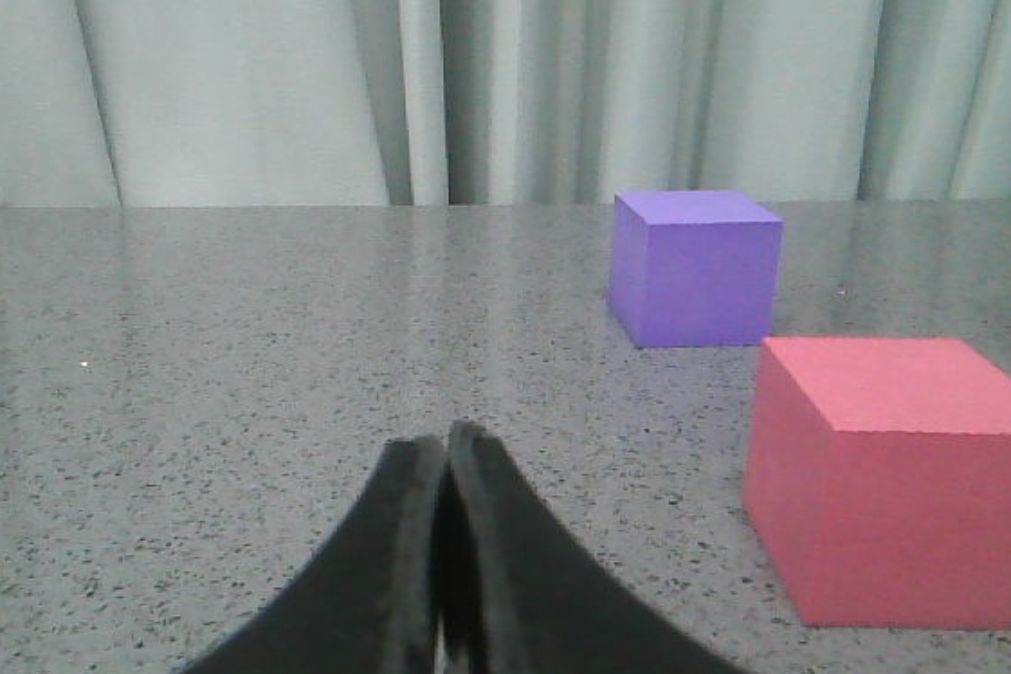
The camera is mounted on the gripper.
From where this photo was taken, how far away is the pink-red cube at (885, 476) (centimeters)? approx. 21.9 centimeters
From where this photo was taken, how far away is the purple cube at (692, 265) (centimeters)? approx. 39.4 centimeters
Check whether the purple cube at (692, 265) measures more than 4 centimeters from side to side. yep
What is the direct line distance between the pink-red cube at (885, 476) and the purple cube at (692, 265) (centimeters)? approx. 18.4 centimeters
